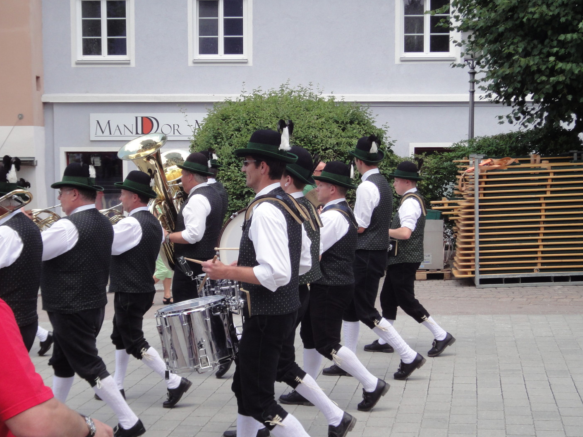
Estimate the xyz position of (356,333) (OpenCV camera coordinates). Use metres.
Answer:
(0.60, 1.07, 6.71)

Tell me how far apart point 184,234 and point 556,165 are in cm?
722

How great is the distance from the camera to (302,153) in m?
5.30

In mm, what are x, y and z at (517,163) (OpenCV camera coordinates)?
(3649, -888, 11685)

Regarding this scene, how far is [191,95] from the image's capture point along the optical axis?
1645 cm

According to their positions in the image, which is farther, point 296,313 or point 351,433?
point 351,433

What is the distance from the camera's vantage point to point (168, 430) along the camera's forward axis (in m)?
5.34

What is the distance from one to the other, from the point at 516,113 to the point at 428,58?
4.78 meters

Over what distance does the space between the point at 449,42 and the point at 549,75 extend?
5.68 metres

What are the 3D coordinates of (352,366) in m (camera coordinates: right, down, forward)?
(0.45, 1.11, 5.39)

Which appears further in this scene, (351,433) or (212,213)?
(212,213)

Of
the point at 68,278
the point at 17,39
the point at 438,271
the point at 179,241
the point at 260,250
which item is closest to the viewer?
the point at 260,250

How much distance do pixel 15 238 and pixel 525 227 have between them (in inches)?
353

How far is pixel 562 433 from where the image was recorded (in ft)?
16.5

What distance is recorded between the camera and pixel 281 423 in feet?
12.9

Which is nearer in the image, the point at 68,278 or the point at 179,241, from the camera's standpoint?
the point at 68,278

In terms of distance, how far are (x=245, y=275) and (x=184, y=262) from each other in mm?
2878

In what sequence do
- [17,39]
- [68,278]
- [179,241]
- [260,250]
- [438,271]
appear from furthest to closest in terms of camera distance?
1. [17,39]
2. [438,271]
3. [179,241]
4. [68,278]
5. [260,250]

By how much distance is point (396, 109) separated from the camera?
16.5 meters

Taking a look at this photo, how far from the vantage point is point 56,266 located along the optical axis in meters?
4.73

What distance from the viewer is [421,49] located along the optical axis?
1663 cm

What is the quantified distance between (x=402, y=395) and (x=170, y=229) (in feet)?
8.91

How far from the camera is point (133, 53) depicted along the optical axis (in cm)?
1654
